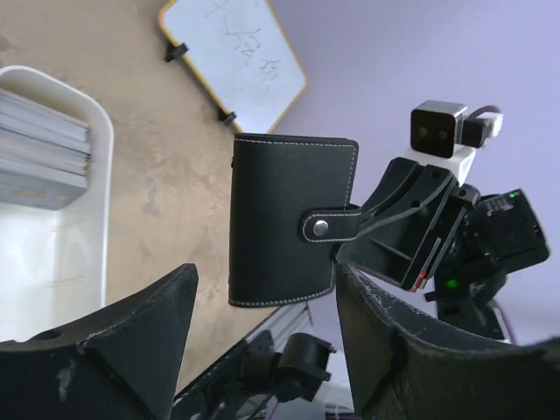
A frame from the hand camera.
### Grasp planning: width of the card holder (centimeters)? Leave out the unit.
7.9

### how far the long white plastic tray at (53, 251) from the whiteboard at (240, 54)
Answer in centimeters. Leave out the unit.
47.1

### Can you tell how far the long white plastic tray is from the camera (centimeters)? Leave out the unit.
34.2

